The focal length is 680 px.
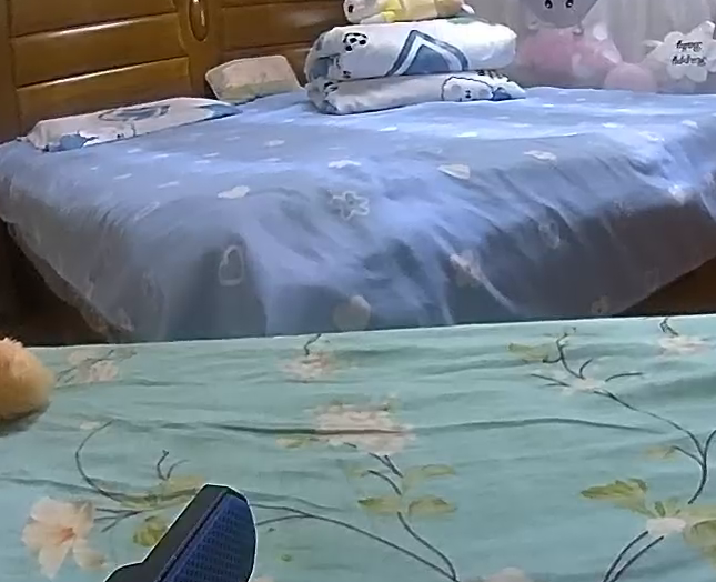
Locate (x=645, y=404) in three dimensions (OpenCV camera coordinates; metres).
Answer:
(0.169, 0.069, 0.381)

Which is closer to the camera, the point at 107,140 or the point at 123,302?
the point at 123,302

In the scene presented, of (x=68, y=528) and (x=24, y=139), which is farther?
(x=24, y=139)

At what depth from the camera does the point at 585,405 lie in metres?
0.393

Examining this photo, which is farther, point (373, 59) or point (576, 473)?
point (373, 59)

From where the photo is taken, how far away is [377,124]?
1511mm

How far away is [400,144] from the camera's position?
1.064 meters

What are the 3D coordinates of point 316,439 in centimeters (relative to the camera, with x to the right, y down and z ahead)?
(-2.6, 8.7, 40.4)

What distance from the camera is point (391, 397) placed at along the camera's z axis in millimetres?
439

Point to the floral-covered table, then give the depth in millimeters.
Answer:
(478, 421), 398 millimeters

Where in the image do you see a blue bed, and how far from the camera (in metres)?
(412,189), 0.736 metres

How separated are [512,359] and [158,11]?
226.0 centimetres

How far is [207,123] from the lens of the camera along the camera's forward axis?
1.955m

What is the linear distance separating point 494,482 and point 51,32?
227.3 cm

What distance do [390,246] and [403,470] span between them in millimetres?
327

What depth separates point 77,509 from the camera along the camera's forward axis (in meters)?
0.359

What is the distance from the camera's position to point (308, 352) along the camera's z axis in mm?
511

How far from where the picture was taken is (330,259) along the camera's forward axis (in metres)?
0.633

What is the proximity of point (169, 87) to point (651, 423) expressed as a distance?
7.620 feet
